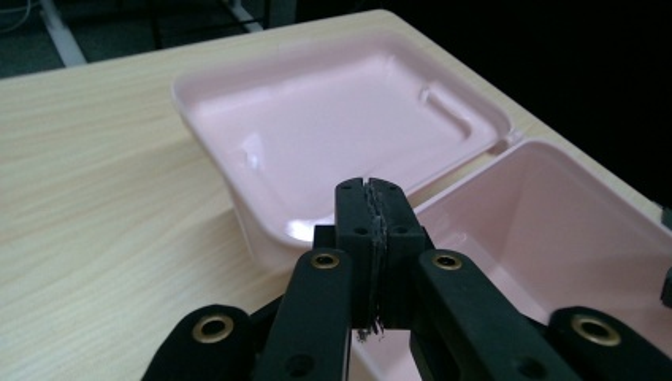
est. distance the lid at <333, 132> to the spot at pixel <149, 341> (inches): 7.9
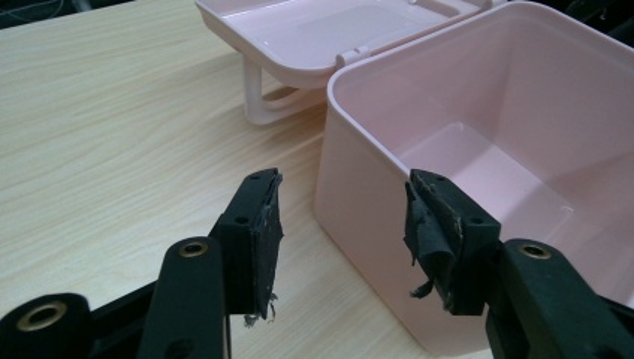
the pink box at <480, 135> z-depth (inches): 13.4
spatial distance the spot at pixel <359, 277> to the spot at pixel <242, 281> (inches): 7.0
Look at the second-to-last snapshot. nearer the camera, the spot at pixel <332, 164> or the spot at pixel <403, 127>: spot at pixel <332, 164>
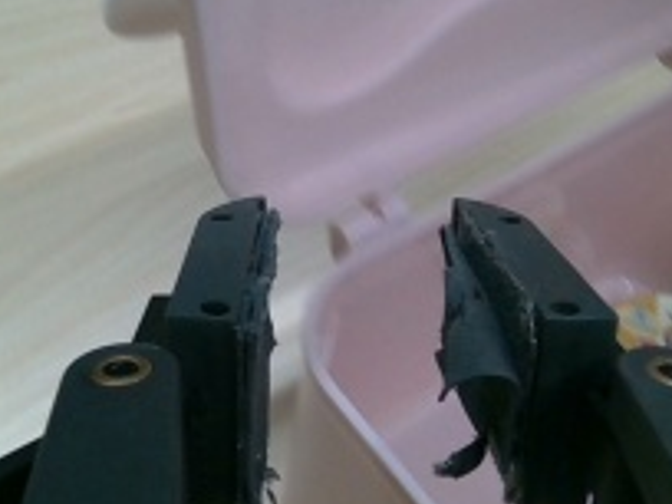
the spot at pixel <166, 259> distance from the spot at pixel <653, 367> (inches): 10.5
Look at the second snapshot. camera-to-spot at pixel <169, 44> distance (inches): 14.9
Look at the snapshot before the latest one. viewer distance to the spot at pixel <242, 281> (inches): 3.1
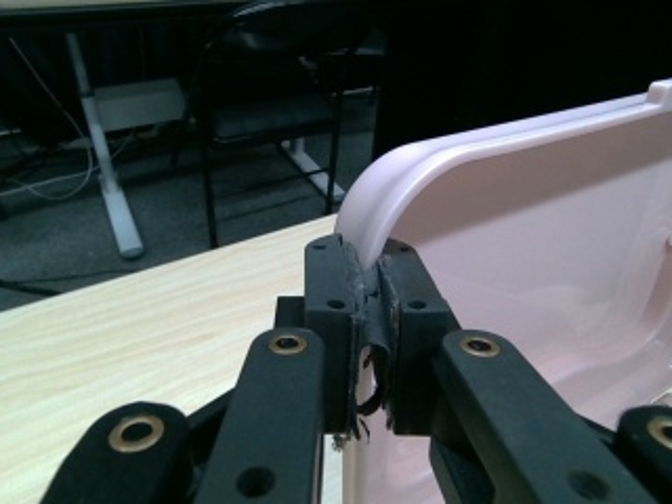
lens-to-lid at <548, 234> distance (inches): 7.4
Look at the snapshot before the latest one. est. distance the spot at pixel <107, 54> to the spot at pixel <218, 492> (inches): 14.5
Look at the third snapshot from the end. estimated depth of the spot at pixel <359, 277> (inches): 9.5
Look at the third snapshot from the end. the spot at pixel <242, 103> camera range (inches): 13.1
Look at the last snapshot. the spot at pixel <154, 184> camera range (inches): 67.8
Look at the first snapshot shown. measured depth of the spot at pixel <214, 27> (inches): 62.3
